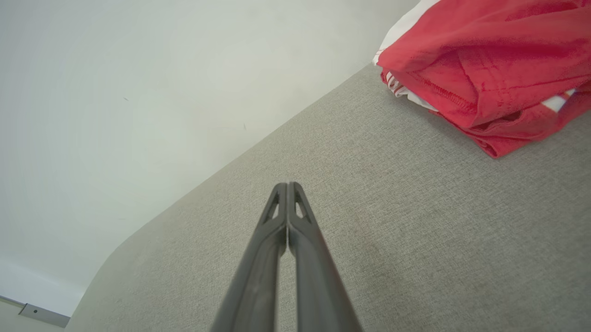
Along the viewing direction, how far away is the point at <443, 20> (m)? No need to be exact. around 0.19 metres
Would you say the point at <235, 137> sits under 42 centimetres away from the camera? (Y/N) N
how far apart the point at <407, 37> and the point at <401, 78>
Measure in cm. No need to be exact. around 4 centimetres
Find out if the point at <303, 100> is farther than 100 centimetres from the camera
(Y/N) N
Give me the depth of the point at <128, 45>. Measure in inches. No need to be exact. around 20 inches
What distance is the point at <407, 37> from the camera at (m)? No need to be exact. around 0.20 metres
